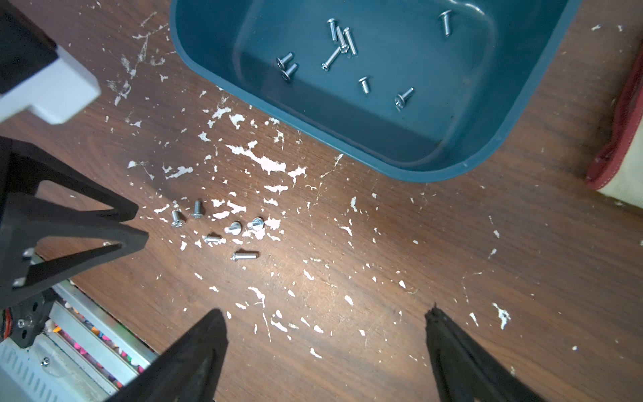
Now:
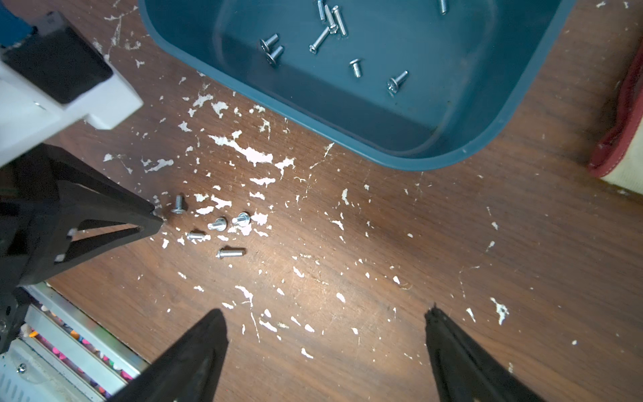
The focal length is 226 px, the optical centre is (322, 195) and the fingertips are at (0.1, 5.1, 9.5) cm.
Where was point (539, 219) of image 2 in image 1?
[539, 228]
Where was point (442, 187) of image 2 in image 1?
[446, 196]
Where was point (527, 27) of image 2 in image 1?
[524, 48]
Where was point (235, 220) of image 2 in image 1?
[250, 225]
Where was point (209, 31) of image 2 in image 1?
[229, 49]
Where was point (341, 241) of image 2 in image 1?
[349, 246]
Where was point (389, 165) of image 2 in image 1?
[394, 177]
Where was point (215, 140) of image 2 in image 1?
[232, 150]
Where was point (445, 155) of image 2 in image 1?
[448, 169]
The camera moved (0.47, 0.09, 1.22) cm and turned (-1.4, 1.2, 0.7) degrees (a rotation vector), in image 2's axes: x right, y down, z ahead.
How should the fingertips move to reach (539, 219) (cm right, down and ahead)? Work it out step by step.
Match in image 1: (539, 228)
Lens distortion: small, but non-square pixels can throw off triangulation
Estimated depth ≈ 16.2 cm
Right of the camera = (x - centre x) * depth / focal length = (539 - 322) * 16.2 / 226 = 15.6 cm
Down from the camera = (y - centre y) * depth / focal length = (219 - 195) * 16.2 / 226 = 1.7 cm
Offset = (right, down, depth) - fingertips = (15.6, 1.7, 16.2) - (0.1, 5.1, 9.5) = (15.5, -3.4, 6.7) cm
Would closing now pinch that exact spot? no
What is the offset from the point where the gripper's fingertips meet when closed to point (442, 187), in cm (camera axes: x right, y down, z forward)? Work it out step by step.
Match in image 1: (446, 196)
Lens distortion: small
With the camera's turn undone = (446, 196) rotated by (1.4, -1.2, -0.7) degrees = (440, 189)
Disparity in x = 440 - 442 = -2 px, too small to triangulate
Estimated depth ≈ 17.5 cm
Right of the camera = (x - centre x) * depth / focal length = (442 - 322) * 17.5 / 226 = 9.3 cm
Down from the camera = (y - centre y) * depth / focal length = (187 - 195) * 17.5 / 226 = -0.6 cm
Offset = (right, down, depth) - fingertips = (9.3, -0.6, 17.5) - (0.1, 5.1, 9.5) = (9.2, -5.7, 8.0) cm
Would closing now pinch that exact spot? no
